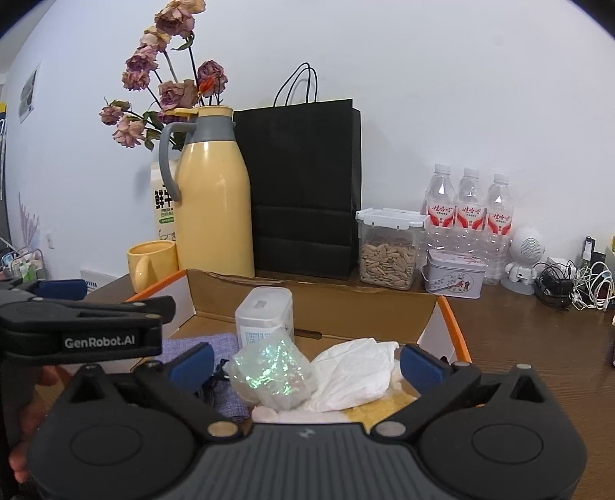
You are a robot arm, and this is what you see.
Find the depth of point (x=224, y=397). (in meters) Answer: 0.224 m
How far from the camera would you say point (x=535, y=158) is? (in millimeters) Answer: 431 mm
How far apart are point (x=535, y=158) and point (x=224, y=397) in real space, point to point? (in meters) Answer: 0.698 m
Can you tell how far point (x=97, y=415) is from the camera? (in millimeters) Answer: 49 mm
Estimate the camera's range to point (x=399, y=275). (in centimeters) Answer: 48.2 cm
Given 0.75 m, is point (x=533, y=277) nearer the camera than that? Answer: Yes
